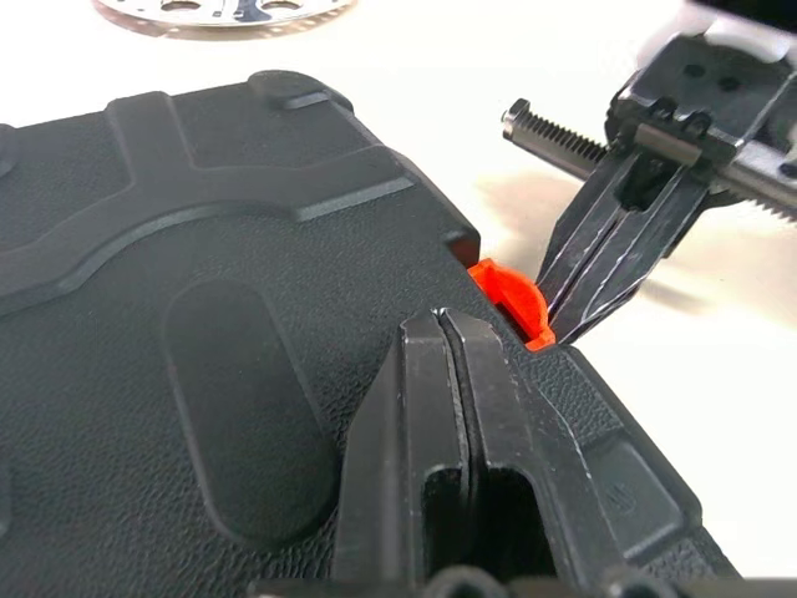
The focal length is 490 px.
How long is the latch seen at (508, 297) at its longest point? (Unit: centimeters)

2.7 centimetres.

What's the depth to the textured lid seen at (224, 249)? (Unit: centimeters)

11.8 centimetres.

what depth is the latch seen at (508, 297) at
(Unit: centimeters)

11.7 centimetres.

